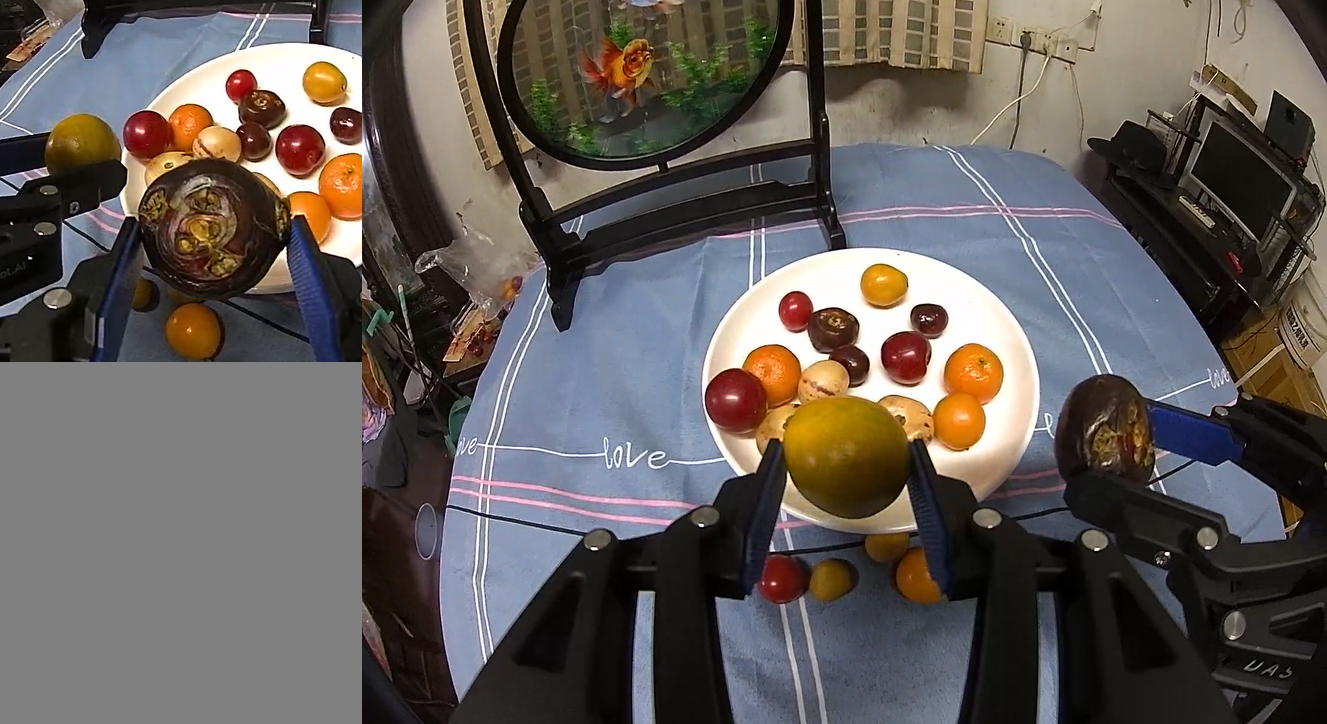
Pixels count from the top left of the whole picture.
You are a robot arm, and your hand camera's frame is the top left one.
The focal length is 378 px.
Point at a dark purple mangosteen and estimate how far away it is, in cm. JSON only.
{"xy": [214, 227], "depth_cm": 10.5}
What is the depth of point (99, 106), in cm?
44.5
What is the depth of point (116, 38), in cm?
54.7
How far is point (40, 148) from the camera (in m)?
0.178
